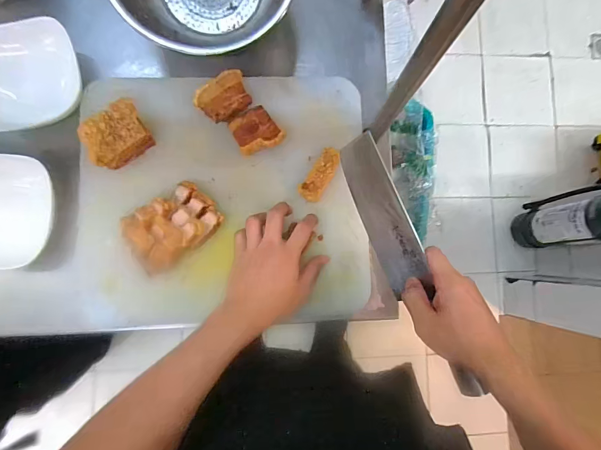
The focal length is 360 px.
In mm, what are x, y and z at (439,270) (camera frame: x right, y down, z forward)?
(146, 48, 377)

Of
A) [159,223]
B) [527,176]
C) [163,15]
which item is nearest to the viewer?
[159,223]

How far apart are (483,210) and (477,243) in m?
0.138

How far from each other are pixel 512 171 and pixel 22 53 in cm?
158.1

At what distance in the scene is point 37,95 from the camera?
532mm

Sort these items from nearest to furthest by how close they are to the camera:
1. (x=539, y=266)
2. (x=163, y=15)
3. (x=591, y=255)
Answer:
1. (x=163, y=15)
2. (x=591, y=255)
3. (x=539, y=266)

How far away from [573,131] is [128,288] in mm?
1732

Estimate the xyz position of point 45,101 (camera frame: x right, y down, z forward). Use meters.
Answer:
(-0.364, -0.176, 0.535)

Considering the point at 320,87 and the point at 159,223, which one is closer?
the point at 159,223

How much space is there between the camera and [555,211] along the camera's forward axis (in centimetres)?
111.6

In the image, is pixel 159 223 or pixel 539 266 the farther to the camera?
pixel 539 266

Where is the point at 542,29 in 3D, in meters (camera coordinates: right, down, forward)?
(1.029, -0.832, 1.505)

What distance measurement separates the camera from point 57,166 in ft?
1.638

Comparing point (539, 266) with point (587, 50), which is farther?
point (587, 50)

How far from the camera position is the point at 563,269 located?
4.073 ft

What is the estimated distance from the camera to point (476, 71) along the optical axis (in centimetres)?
148.1

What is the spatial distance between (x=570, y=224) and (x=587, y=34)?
46.17 inches

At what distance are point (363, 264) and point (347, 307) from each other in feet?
0.211

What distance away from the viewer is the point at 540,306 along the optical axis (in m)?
1.190

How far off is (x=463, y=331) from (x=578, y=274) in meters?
1.141

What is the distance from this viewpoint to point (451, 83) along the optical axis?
5.125ft

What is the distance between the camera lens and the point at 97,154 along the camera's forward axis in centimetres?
46.5

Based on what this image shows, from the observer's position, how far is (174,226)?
1.533 feet
